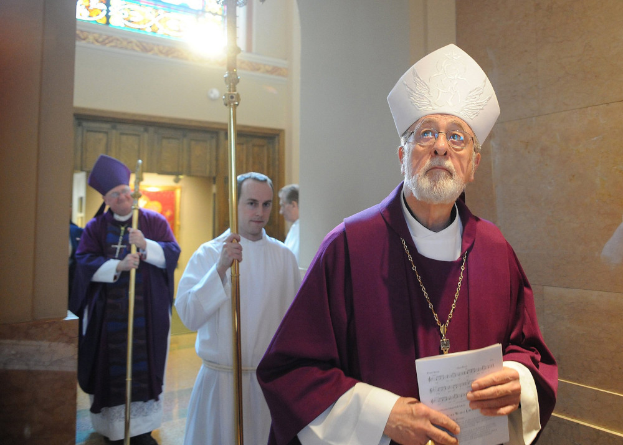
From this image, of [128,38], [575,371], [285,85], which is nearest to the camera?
[575,371]

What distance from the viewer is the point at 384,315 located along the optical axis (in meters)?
1.55

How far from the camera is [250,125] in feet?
24.9

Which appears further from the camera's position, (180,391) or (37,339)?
(180,391)

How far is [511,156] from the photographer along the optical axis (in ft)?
7.76

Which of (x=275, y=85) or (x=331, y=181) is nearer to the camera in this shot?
(x=331, y=181)

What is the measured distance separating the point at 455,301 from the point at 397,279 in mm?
214

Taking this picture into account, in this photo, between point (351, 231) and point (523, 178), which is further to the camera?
point (523, 178)

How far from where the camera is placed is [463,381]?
1.40 meters

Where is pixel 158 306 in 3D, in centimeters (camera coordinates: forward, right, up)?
(383, -126, -69)

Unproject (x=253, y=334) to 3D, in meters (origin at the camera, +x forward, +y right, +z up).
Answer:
(2.55, -0.32, -0.61)

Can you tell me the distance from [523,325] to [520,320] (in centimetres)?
2

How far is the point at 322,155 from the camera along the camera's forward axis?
3.16 m

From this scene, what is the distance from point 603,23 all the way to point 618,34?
3.4 inches

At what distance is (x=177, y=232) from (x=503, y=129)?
642 cm

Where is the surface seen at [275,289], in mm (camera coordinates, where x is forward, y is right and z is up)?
(2666, -209, -384)

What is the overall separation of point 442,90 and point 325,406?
1.17 metres

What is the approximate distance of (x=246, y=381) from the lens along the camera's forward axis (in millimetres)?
2453

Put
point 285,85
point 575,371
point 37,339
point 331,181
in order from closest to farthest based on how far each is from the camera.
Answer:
point 37,339 → point 575,371 → point 331,181 → point 285,85

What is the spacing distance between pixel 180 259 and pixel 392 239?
22.4ft

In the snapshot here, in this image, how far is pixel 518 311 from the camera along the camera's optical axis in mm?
1749

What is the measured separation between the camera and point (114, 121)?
671 cm

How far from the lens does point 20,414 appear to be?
1.41 metres
